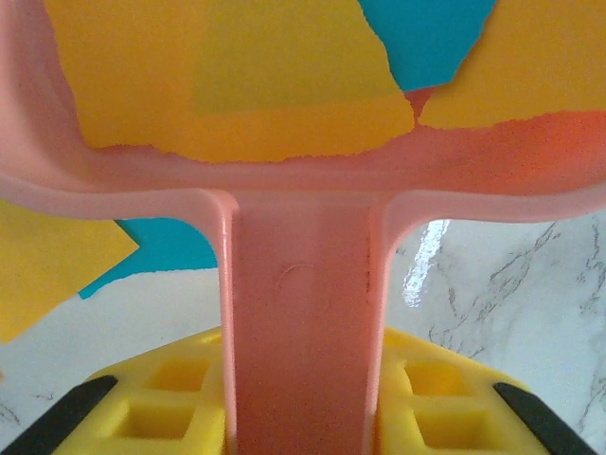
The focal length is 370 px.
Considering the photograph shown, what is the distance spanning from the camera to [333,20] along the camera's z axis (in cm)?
8.8

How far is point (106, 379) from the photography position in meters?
0.061

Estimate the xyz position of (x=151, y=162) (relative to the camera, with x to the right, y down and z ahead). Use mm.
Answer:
(-37, -16, 91)

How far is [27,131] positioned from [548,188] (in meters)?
0.100

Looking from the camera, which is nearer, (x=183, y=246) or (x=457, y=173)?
(x=457, y=173)

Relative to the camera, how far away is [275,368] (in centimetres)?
6.0

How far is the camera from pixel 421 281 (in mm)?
125

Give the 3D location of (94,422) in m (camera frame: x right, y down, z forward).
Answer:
(-0.029, 0.028, 0.052)

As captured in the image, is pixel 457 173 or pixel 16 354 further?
pixel 16 354

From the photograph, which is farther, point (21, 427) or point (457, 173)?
point (21, 427)

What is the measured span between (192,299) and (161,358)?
57 millimetres

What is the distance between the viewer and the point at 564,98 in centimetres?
7.7

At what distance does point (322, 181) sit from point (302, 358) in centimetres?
4.1

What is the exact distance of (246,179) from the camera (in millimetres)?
87

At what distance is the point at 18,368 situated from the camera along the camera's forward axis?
0.442 feet

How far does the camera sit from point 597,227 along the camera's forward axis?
11.9 centimetres

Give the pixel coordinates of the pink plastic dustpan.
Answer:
(303,191)

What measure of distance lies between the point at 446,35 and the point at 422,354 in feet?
0.251
